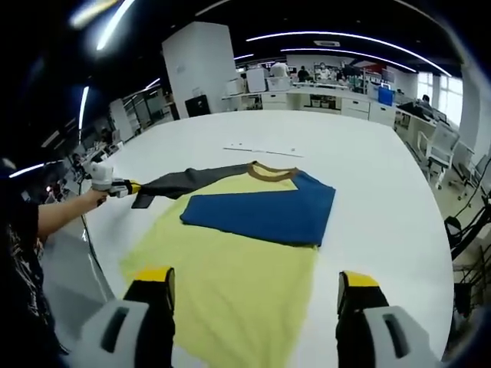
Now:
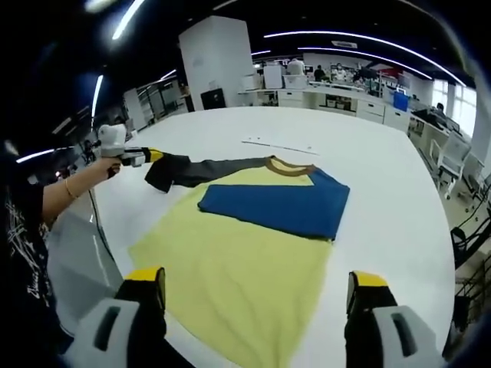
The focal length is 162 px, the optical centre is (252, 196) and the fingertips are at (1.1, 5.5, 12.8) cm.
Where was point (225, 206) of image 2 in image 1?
[207, 217]
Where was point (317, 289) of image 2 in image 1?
[304, 296]
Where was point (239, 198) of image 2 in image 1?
[221, 209]
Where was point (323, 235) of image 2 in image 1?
[308, 242]
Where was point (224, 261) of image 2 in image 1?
[208, 274]
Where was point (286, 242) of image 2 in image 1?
[270, 251]
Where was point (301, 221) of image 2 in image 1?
[284, 228]
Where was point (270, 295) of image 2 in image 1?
[256, 305]
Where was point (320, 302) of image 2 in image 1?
[309, 309]
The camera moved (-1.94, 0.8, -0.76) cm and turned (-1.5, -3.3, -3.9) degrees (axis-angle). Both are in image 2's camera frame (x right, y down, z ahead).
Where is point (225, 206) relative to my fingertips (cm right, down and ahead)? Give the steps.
Same point in image 1: (207, 217)
Lens distortion: small
With the camera's turn undone = (207, 217) rotated by (1.5, 3.3, 3.9) degrees = (216, 210)
Parallax in x = 216 - 225 = -9 px, too small to triangulate
Depth by eye ≈ 33.9 cm
Right of the camera = (x - centre x) · depth / focal length = (225 - 252) · 33.9 / 162 = -5.6 cm
Down from the camera = (y - centre y) · depth / focal length = (206 - 196) · 33.9 / 162 = 2.1 cm
From the fingertips = (right, down, depth) - fingertips = (-5.6, 2.1, 33.9) - (1.1, 5.5, 12.8) = (-6.7, -3.4, 21.1) cm
Between the fingers? no
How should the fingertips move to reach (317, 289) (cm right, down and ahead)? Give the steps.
Same point in image 1: (304, 296)
Lens distortion: too large to triangulate
Depth by eye ≈ 18.9 cm
Right of the camera ≈ 9.1 cm
Down from the camera ≈ 13.2 cm
From the fingertips = (right, down, depth) - fingertips = (9.1, 13.2, 18.9) - (1.1, 5.5, 12.8) = (8.0, 7.7, 6.1) cm
Between the fingers? no
